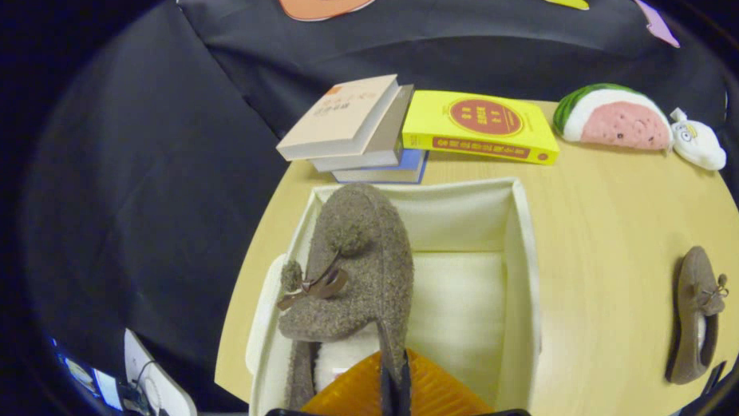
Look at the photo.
**Question:** How far is the open box @ <522, 267> from where the picture was taken?
[1] 14.9 cm
[2] 23.8 cm
**Answer:** [1] 14.9 cm

**Question:** Length of the straight line joining the open box @ <522, 267> and pixel <346, 411>?
[1] 14.9 cm
[2] 32.3 cm
**Answer:** [1] 14.9 cm

**Question:** How far off is pixel <565, 78> from whoever took this picture?
[1] 25.0 cm
[2] 48.0 cm
**Answer:** [2] 48.0 cm

**Question:** What's the range from the camera to pixel <264, 298>?
[1] 20.5 cm
[2] 37.5 cm
**Answer:** [2] 37.5 cm

**Question:** What's the depth of pixel <232, 140> in this frame?
[1] 50.5 cm
[2] 75.3 cm
[3] 22.7 cm
[4] 33.8 cm
**Answer:** [2] 75.3 cm

